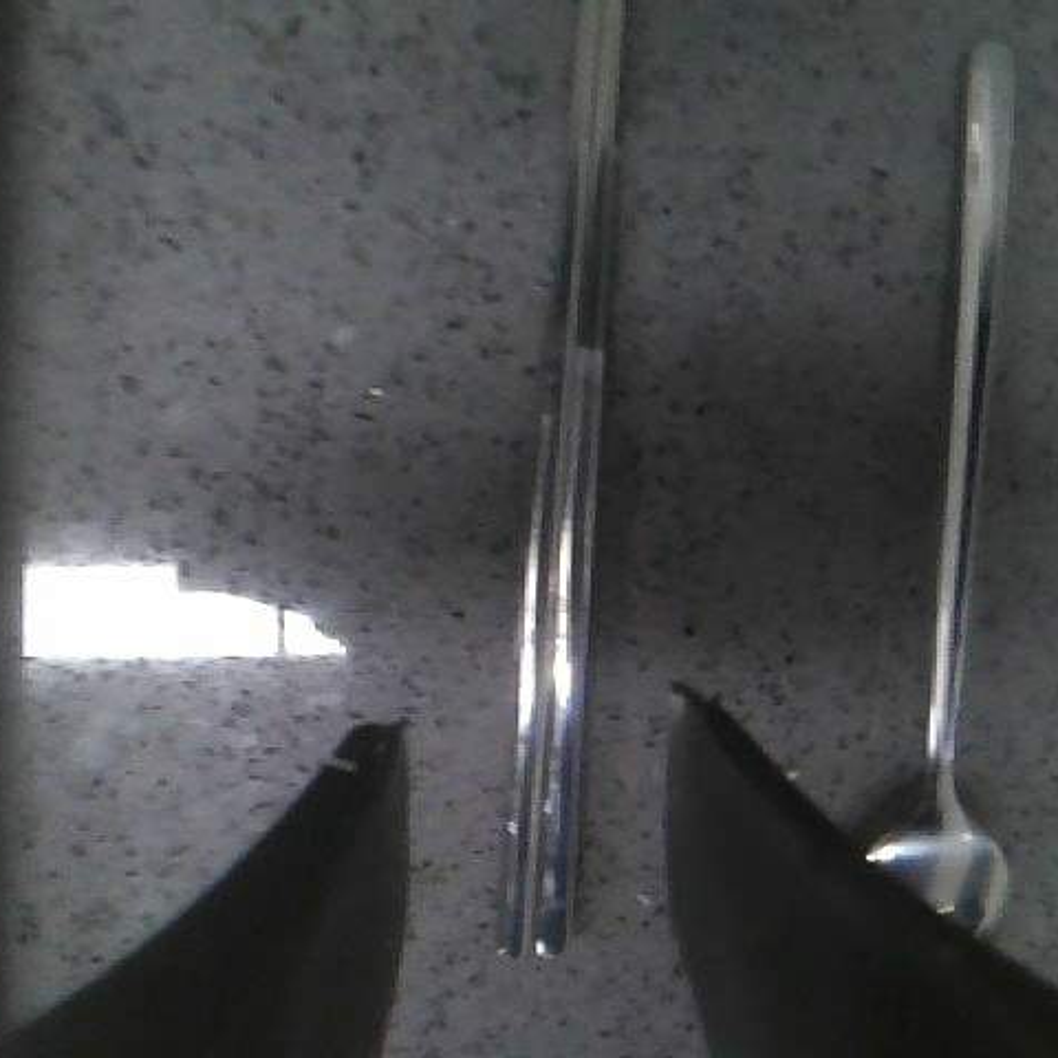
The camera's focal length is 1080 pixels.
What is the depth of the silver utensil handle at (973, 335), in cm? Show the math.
True size ≈ 13.4 cm
Edges: (944, 766), (994, 45)
Size in the image = √((994 - 944)² + (766 - 45)²) = 723 px
Distance = focal length × true size / size in the image = 1080 × 13.4 / 723 = 20.0 cm
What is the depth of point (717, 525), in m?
0.203
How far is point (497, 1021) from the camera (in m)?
0.212
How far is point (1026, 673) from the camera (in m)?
0.214
